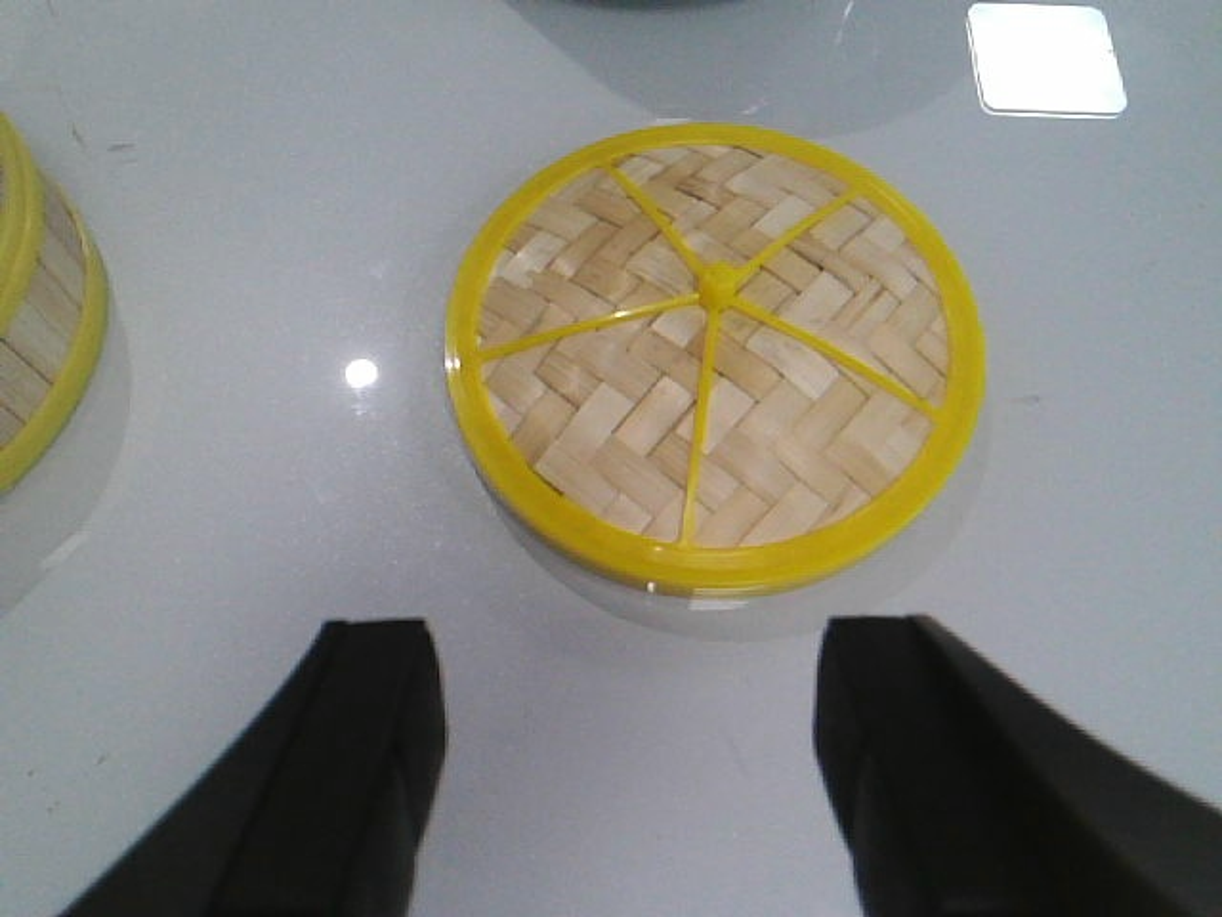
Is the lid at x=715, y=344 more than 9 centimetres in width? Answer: yes
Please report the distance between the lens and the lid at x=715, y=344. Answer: 0.360 metres
